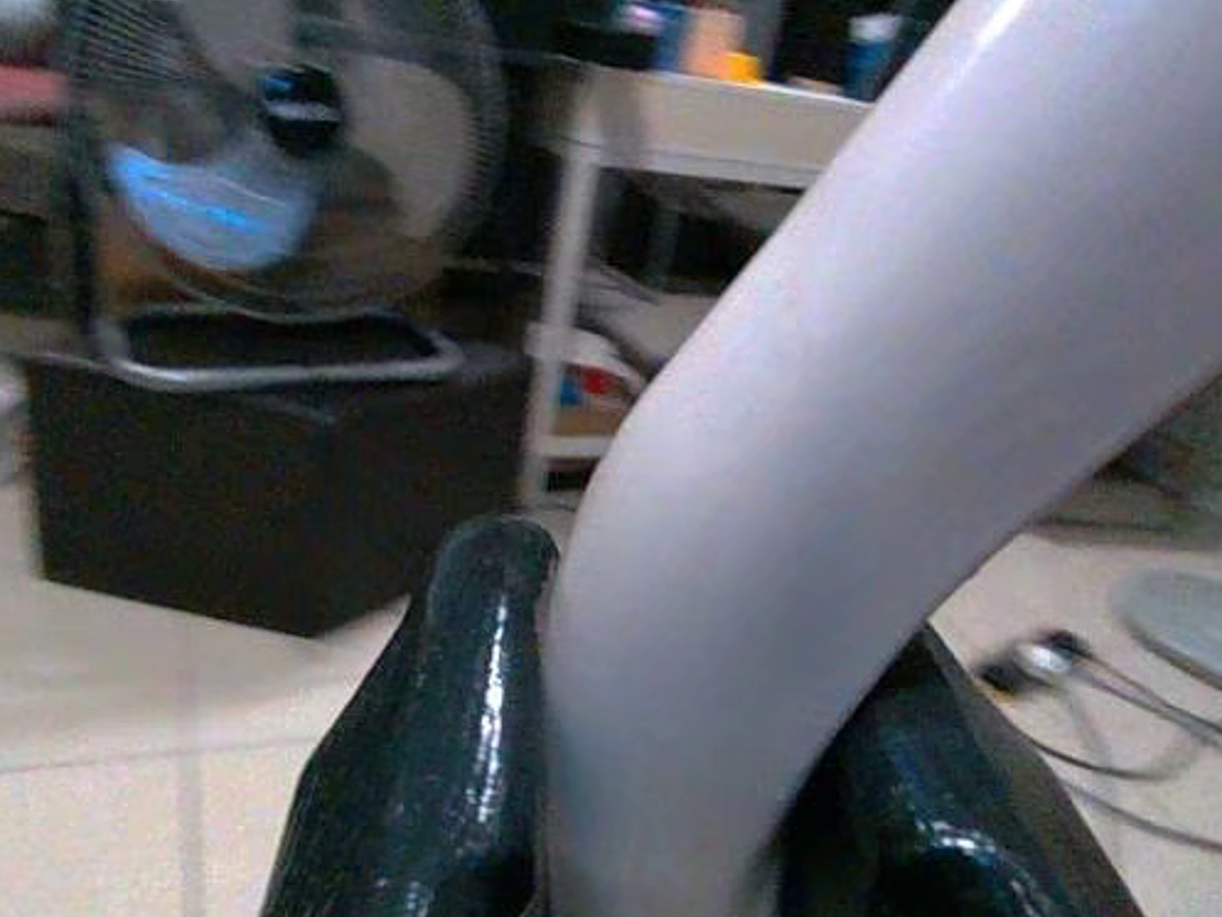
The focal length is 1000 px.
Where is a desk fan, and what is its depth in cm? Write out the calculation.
Position in the image: (291, 109)
Endpoints: (69, 141), (502, 126)
Size in the image = sqrt((502 - 69)**2 + (141 - 126)**2) = 433 px
Actual size ~ 43.3 cm
Distance from the camera = focal length * actual size / size in the image = 1000 * 43.3 / 433 = 100.0 cm
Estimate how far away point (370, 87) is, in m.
1.016
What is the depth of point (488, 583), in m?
0.074
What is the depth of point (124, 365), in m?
1.020
